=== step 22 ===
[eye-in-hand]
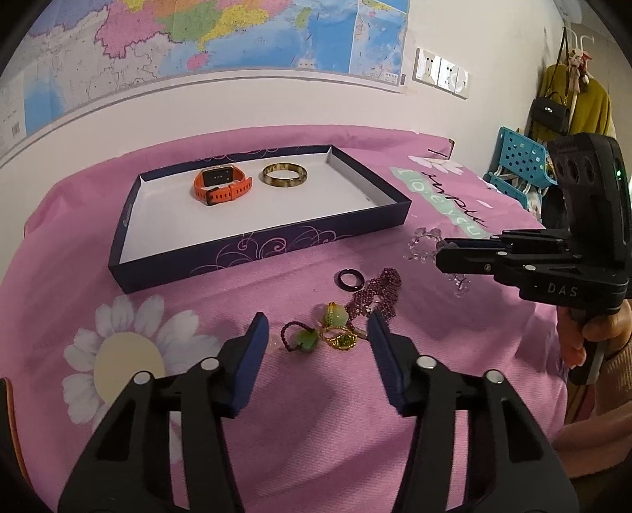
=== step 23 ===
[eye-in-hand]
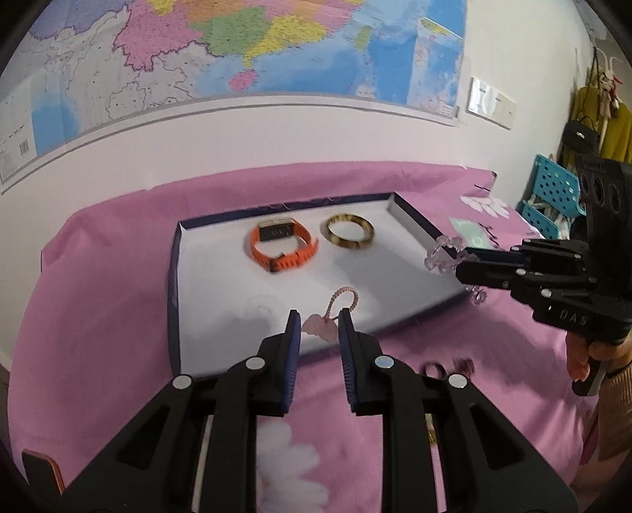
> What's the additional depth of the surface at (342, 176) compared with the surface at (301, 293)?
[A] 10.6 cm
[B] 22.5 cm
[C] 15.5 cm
C
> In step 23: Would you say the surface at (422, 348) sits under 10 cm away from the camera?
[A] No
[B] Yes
A
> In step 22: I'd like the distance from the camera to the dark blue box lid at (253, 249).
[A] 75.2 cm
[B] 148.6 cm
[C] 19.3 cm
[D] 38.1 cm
C
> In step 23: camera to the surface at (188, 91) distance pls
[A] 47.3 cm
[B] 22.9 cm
B
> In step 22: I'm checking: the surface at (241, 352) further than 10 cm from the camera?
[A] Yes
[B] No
B
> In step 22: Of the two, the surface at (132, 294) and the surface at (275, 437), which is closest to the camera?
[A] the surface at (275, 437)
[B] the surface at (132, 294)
A
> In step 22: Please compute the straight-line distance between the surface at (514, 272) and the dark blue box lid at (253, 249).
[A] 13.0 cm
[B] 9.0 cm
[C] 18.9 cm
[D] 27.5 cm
C
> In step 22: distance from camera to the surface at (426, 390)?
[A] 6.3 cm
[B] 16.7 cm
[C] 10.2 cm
A
